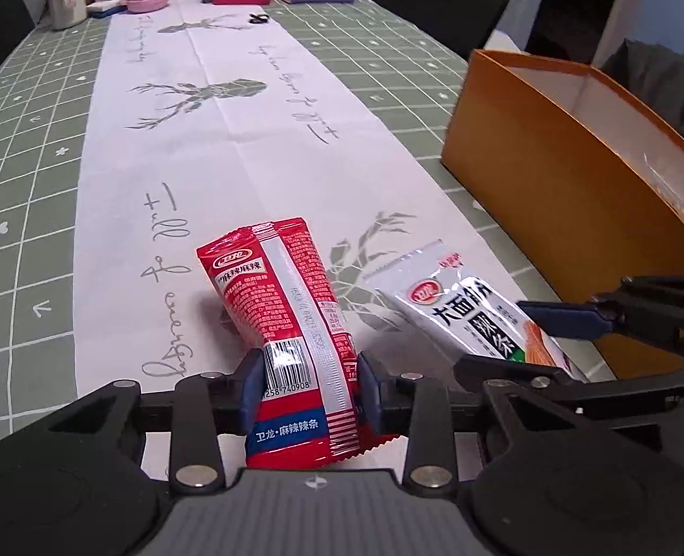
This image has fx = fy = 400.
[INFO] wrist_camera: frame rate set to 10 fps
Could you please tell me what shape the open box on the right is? Rectangular
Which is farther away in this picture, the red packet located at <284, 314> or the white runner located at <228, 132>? the white runner
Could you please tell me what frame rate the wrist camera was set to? The wrist camera's frame rate was set to 10 fps.
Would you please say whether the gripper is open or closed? Partly open, around a packet
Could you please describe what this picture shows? A black gripper has its fingers on either side of a red snack packet on a table with a green grid-patterned cloth and a white runner, with a white packet and an open orange box to the right.
